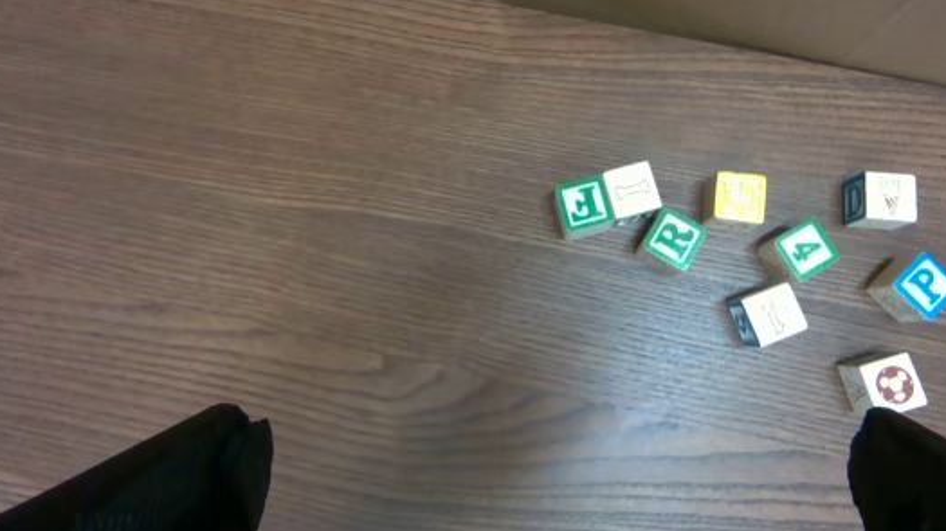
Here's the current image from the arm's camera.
1. If I'm looking through this camera, how far away is the yellow cube at pixel (x=736, y=189)?
[A] 9.3 inches
[B] 14.0 inches
B
2. narrower than 2.4 inches, the yellow cube at pixel (x=736, y=189)?
[A] No
[B] Yes
B
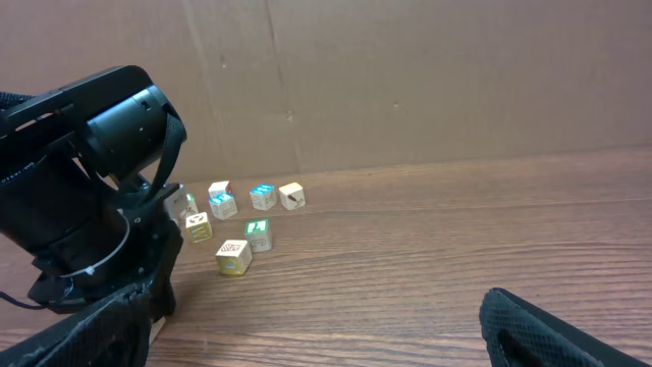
3. If I'm looking through this camera, how far away is the tan cube at pixel (x=234, y=256)?
[A] 15.3 inches
[B] 67.2 inches
[C] 32.1 inches
[D] 7.3 inches
A
4. narrower than 0.8 inches, the tan cube at pixel (x=234, y=256)?
[A] No
[B] Yes
A
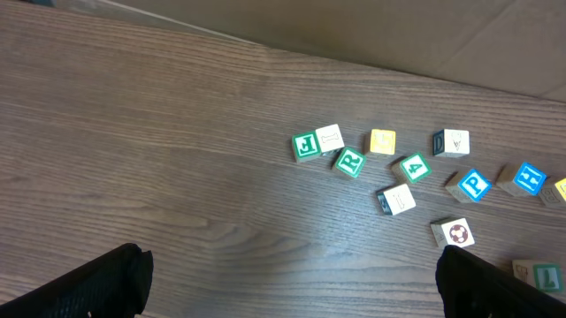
5. If I'm looking through this camera, how far away is the yellow cube at pixel (x=380, y=138)?
[A] 62.3 inches
[B] 14.0 inches
[C] 6.6 inches
[D] 29.5 inches
B
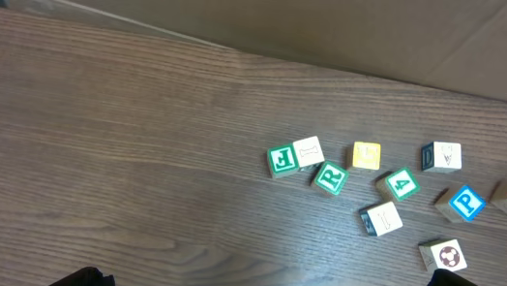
6. If I'm looking through this camera, how far away is the yellow cube at pixel (x=364, y=159)?
[A] 24.6 inches
[B] 14.0 inches
B
